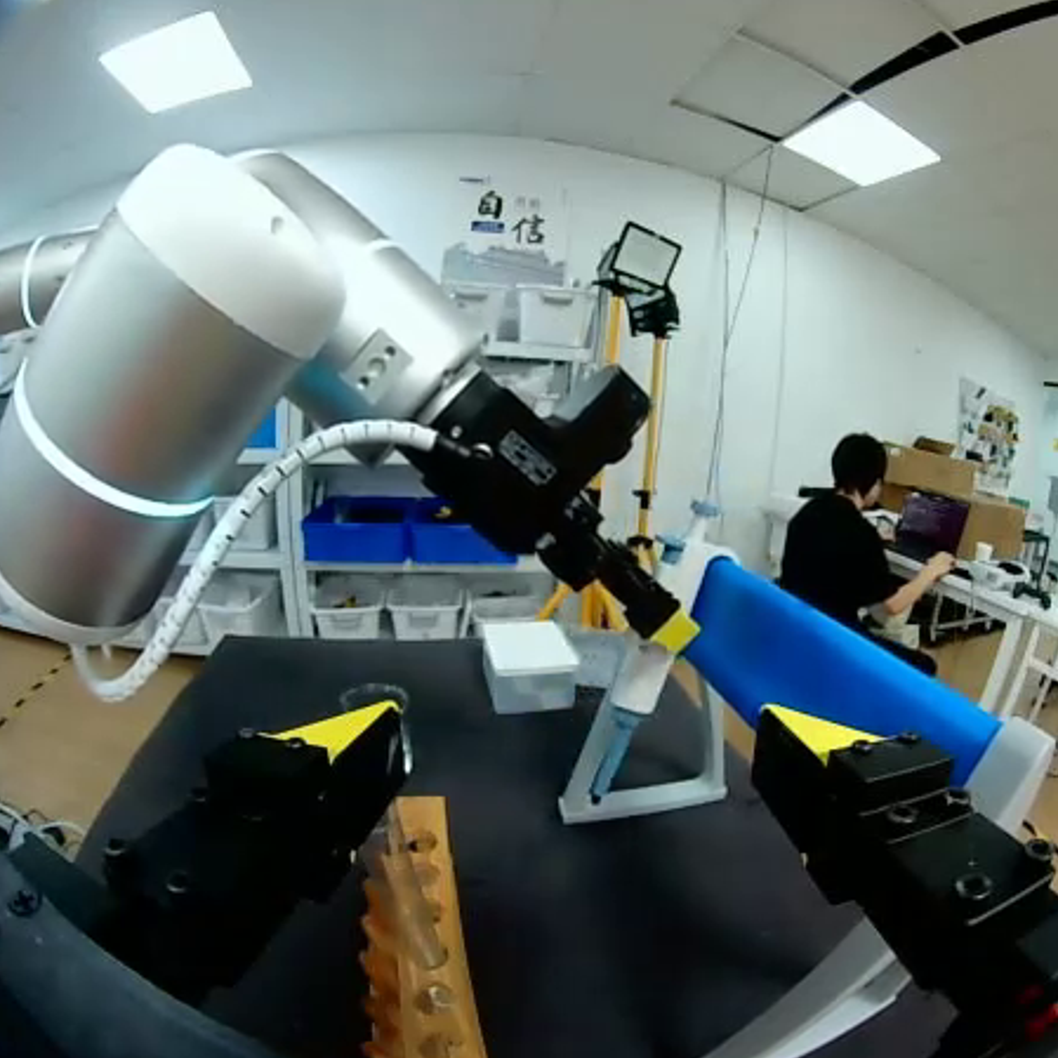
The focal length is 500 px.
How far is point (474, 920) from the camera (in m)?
0.282
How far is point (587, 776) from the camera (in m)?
0.397
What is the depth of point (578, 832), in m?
0.388
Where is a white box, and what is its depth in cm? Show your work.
Location: (529, 656)
Edges: (484, 668), (576, 668)
Span in the image = 576 − 484 = 92 px
True span ≈ 10.9 cm
Distance = focal length × true span ÷ span in the image = 500 × 10.9 ÷ 92 = 59.2 cm
